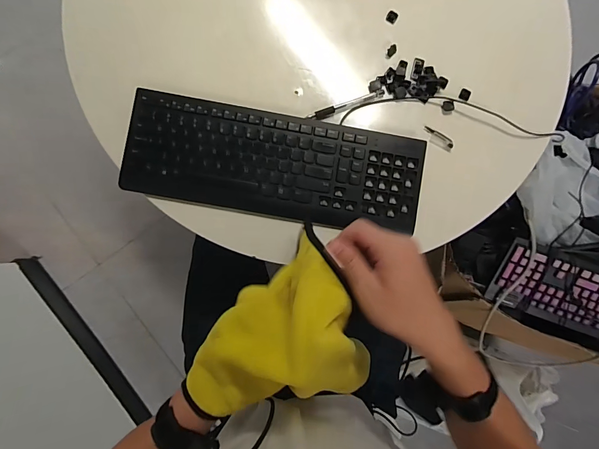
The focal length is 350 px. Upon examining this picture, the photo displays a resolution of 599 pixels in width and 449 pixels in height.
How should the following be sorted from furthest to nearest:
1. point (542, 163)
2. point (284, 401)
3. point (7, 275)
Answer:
point (7, 275) → point (542, 163) → point (284, 401)

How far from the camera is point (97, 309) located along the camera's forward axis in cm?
111.8

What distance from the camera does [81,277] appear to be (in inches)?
44.57

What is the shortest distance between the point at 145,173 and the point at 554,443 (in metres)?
2.074

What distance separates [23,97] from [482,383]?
5.712 feet

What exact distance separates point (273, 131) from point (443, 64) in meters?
0.290

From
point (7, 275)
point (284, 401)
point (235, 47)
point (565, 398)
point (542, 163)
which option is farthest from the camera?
point (565, 398)

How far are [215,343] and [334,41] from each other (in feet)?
1.533

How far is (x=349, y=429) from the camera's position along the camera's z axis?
43.7 cm

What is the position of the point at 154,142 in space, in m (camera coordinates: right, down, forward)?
(-0.202, -0.114, 0.483)

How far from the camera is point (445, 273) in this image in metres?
0.760

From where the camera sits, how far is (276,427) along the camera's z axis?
0.404 metres

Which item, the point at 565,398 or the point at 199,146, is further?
the point at 565,398

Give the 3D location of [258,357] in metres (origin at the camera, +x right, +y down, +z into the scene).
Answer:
(-0.044, 0.142, 0.370)

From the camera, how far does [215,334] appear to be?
16.05 inches

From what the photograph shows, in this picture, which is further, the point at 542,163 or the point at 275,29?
the point at 542,163

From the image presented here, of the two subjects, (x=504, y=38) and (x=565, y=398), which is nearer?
(x=504, y=38)

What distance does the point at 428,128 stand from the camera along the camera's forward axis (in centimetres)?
52.6

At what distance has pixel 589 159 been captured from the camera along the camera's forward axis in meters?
0.749

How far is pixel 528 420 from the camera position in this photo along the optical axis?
2.632 ft

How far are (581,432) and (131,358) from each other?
6.284 ft

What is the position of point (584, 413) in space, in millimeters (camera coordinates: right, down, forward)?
(1275, 846, 1552)

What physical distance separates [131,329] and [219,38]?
958 millimetres
